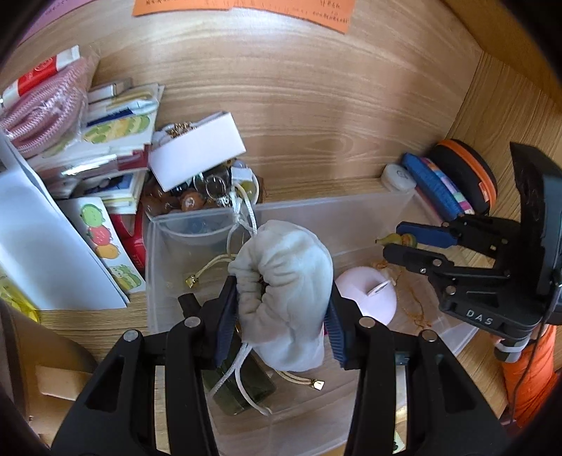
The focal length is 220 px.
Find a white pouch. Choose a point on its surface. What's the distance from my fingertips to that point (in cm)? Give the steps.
Where the fingertips would meet: at (280, 283), depth: about 13.1 cm
White pouch: at (285, 298), depth: about 8.8 cm
Ahead = object depth - fingertip depth = 8.8 - 13.1 = -4.3 cm
Right of the fingertips: about 0.2 cm
Down from the fingertips: about -0.5 cm
Total distance = sqrt(ahead^2 + right^2 + down^2) = sqrt((-4.3)^2 + 0.2^2 + (-0.5)^2) = 4.3 cm
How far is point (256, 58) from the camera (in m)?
0.156
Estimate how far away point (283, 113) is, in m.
0.214
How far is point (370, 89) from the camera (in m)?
0.217
